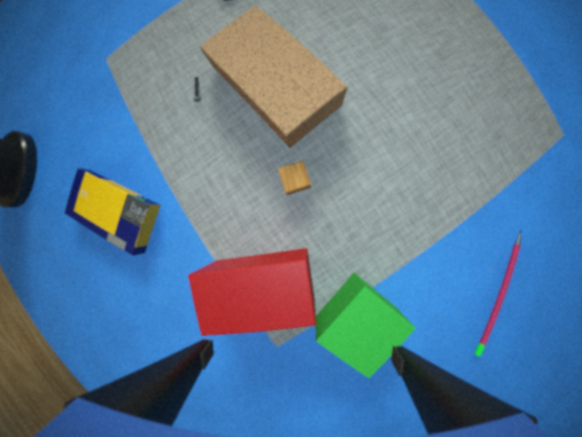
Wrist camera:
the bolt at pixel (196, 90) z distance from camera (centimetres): 22.7
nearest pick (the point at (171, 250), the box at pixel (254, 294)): box at pixel (254, 294)
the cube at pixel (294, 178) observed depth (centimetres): 20.8
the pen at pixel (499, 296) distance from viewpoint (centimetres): 21.1
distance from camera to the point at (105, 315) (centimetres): 24.1
